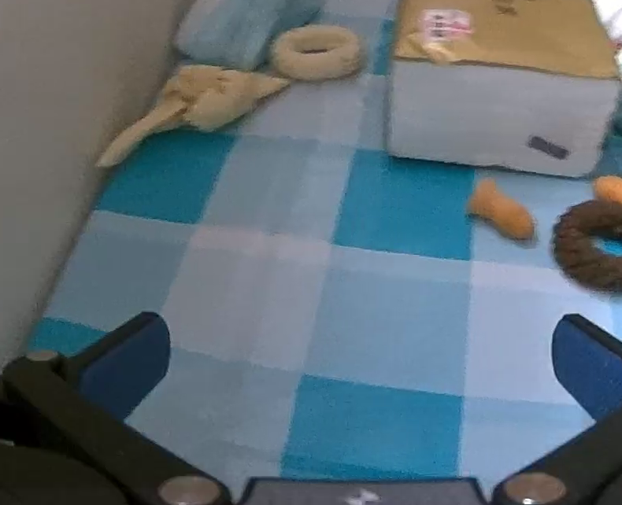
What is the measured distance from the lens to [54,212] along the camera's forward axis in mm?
229

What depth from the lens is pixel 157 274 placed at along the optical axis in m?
0.230

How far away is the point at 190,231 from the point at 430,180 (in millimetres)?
106

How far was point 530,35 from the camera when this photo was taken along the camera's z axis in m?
0.217

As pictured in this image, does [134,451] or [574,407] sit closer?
[134,451]

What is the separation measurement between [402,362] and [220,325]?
0.068 meters

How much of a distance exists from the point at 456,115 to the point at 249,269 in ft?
0.343

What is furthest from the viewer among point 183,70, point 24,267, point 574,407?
point 183,70

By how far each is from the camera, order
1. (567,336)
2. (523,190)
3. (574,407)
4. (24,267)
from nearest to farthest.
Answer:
(567,336) → (574,407) → (24,267) → (523,190)

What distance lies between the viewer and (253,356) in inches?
8.15

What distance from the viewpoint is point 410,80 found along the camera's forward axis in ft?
0.728

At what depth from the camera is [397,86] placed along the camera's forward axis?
22.6cm

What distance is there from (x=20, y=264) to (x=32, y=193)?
0.028m

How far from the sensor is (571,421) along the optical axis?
18.3 cm

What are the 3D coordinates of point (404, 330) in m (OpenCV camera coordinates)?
(0.033, 0.029, 0.210)

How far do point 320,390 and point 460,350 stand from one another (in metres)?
0.052

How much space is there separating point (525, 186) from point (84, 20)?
0.206m

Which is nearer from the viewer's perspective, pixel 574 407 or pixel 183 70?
pixel 574 407

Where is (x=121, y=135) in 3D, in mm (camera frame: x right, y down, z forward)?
(-89, -52, 259)

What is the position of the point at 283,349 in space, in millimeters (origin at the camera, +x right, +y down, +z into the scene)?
(-10, 35, 208)

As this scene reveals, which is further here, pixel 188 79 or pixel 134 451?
pixel 188 79

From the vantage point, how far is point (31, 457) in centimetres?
6.8

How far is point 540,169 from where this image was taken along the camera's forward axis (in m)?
0.247
